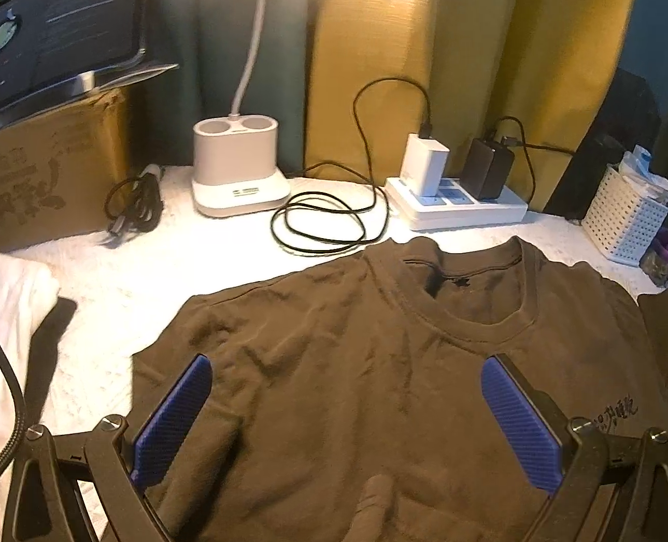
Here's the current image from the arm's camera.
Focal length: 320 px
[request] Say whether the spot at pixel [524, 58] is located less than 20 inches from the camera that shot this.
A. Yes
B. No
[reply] A
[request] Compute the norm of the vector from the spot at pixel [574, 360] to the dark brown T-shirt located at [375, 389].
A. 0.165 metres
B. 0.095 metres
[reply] A
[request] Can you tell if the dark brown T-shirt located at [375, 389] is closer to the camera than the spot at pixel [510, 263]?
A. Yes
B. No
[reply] A
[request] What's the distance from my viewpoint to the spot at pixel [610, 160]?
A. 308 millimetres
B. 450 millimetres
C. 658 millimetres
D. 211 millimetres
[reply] A
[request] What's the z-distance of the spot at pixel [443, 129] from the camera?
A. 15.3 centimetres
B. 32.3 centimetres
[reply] B
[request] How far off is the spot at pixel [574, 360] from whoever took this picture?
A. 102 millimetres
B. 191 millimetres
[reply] B
